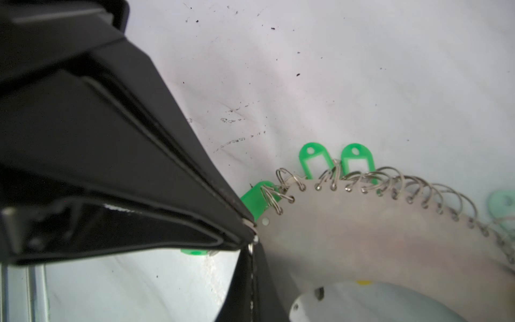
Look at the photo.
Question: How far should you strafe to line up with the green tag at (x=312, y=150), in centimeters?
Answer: 5.2 to the right

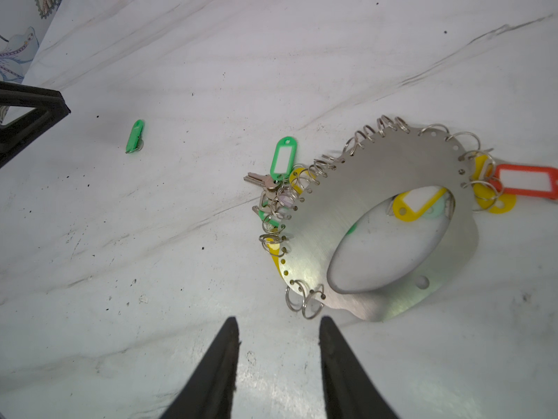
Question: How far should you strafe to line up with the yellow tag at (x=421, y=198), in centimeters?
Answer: 12.0 to the right

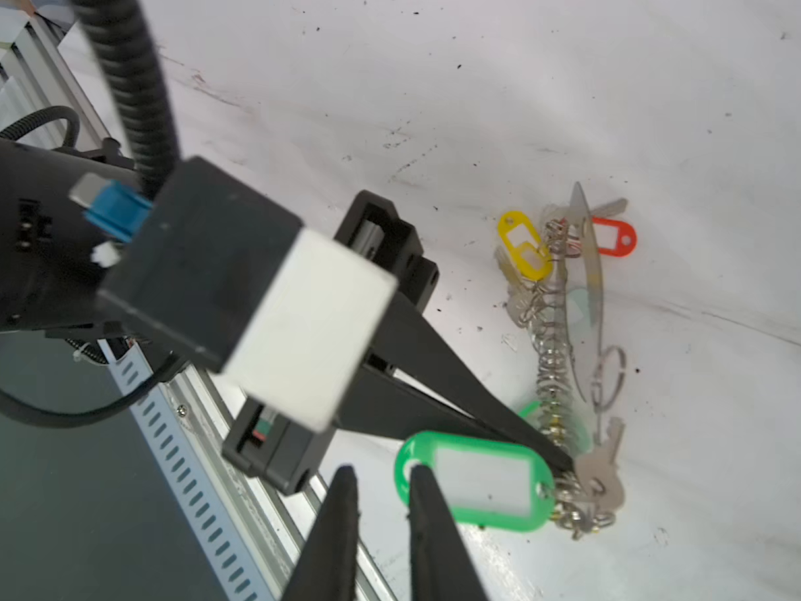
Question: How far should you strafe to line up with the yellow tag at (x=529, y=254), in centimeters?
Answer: 10.9 to the right

